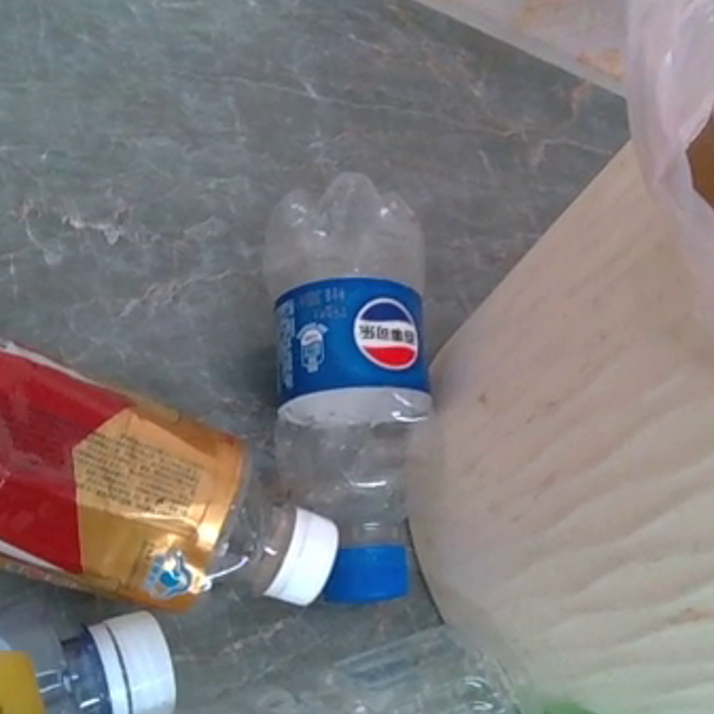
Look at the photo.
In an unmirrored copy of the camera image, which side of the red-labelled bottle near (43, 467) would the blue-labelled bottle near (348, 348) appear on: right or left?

right

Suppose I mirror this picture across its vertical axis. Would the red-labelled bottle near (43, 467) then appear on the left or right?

right

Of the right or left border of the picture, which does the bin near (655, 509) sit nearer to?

right

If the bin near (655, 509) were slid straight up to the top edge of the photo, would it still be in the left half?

no

